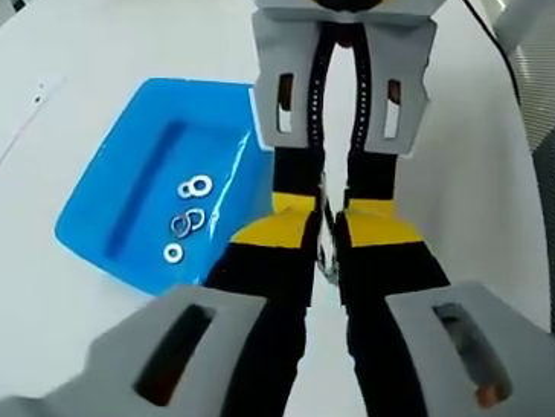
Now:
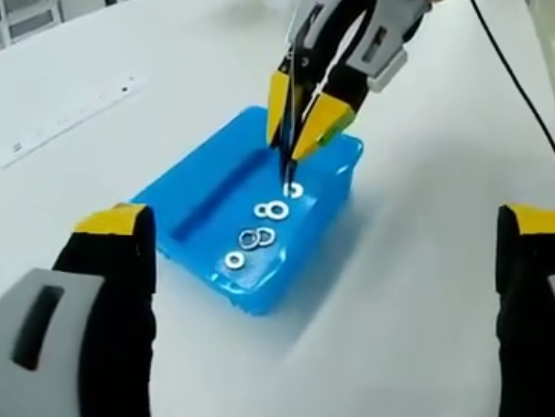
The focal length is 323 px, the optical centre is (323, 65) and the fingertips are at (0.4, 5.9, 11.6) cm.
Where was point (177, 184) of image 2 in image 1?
[94, 187]
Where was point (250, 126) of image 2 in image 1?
[155, 100]
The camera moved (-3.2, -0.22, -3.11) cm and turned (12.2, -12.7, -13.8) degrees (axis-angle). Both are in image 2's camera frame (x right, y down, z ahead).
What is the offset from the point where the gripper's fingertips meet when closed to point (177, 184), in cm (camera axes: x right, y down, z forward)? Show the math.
Same point in image 1: (94, 187)
Lens distortion: too large to triangulate
Estimated depth ≈ 23.0 cm
Right of the camera ≈ -11.9 cm
Down from the camera ≈ 9.6 cm
Offset = (right, down, depth) - fingertips = (-11.9, 9.6, 23.0) - (0.4, 5.9, 11.6) = (-12.3, 3.7, 11.4) cm
Is that point where the fingertips would close? no
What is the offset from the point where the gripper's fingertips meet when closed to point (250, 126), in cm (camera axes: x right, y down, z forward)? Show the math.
Same point in image 1: (155, 100)
Lens distortion: too large to triangulate
Estimated depth ≈ 30.9 cm
Right of the camera ≈ -7.2 cm
Down from the camera ≈ 6.0 cm
Offset = (right, down, depth) - fingertips = (-7.2, 6.0, 30.9) - (0.4, 5.9, 11.6) = (-7.6, 0.1, 19.3) cm
Is that point where the fingertips would close? no
